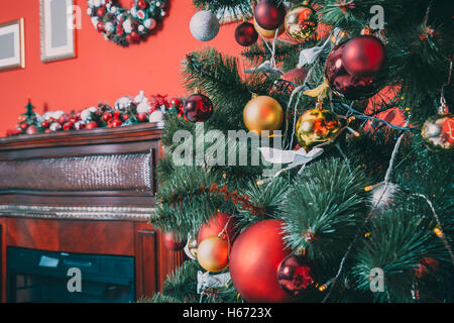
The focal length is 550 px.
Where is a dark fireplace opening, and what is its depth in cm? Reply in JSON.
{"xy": [69, 277], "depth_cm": 234.4}
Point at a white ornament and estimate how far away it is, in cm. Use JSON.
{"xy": [204, 25], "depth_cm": 120.1}
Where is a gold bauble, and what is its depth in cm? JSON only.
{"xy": [317, 127], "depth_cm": 99.3}
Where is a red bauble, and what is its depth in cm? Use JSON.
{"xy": [259, 262], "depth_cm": 93.3}
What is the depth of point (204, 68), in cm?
118.3
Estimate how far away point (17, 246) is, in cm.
251.1
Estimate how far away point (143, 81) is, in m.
2.892
